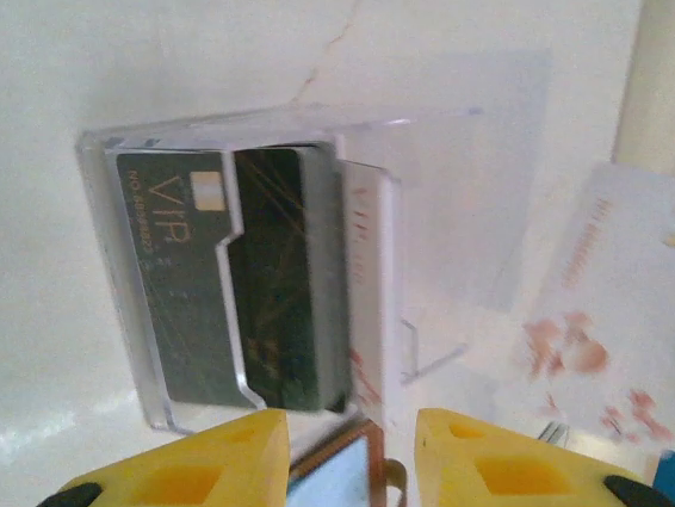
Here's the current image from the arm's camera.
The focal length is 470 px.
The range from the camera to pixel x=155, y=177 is 131 mm.
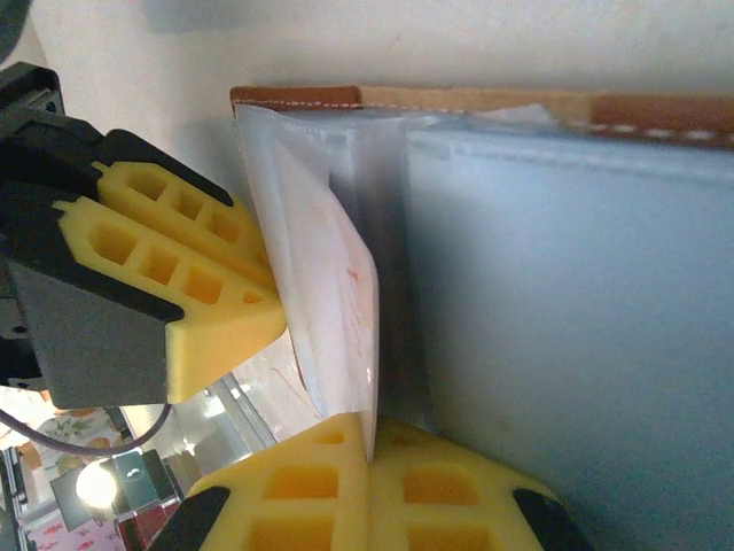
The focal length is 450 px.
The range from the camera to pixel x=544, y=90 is 56 mm.
